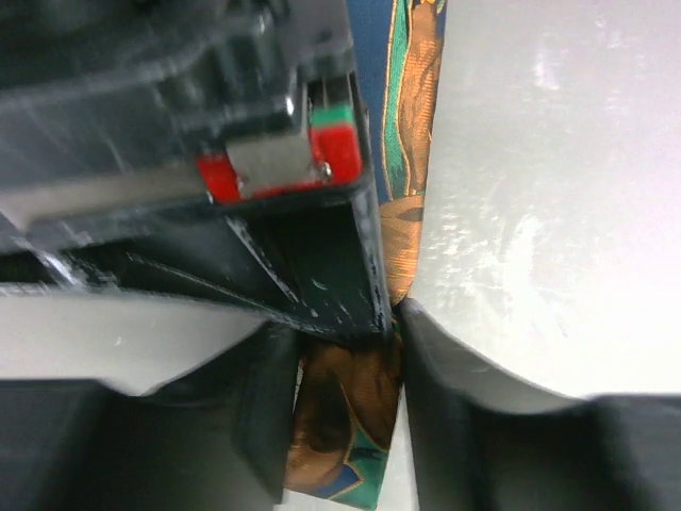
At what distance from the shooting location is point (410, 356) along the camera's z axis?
0.11 m

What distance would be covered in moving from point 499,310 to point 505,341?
0.48 inches

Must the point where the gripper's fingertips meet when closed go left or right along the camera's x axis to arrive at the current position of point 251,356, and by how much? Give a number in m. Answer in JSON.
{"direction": "left", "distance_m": 0.022}

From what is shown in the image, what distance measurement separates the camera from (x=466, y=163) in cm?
14.1

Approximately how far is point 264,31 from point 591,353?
15.9 cm

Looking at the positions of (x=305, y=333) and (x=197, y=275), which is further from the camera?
(x=305, y=333)

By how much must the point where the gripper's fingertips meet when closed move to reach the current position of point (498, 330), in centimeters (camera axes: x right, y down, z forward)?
(5.5, 0.8, 0.2)

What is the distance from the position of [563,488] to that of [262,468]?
6.0 cm

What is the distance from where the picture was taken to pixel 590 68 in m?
0.14

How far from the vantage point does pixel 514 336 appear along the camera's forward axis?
0.15m

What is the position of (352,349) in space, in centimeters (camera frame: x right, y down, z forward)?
(0.2, 2.9, 12.7)

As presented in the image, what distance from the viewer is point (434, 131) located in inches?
5.49

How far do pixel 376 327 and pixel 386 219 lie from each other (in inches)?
1.20

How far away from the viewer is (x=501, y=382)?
7.6 centimetres

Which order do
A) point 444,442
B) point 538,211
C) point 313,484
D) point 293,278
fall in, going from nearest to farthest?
1. point 444,442
2. point 293,278
3. point 313,484
4. point 538,211

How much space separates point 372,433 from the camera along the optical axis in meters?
0.12

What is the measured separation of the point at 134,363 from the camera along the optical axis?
6.15 inches

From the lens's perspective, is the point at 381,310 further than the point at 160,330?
No

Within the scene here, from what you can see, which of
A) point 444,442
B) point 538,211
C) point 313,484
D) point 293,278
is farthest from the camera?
point 538,211

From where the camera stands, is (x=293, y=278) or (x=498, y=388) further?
(x=293, y=278)

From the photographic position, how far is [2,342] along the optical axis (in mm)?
155

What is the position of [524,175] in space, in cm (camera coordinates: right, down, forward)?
(6.1, -2.8, 14.2)

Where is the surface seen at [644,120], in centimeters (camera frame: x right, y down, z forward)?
(10.0, -4.5, 13.8)

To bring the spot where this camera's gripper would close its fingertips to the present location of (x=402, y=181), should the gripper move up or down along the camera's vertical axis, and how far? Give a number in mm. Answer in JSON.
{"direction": "up", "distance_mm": 39}

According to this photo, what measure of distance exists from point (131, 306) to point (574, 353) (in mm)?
165

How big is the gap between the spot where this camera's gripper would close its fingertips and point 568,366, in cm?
8.5

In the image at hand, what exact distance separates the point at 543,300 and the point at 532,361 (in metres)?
0.02
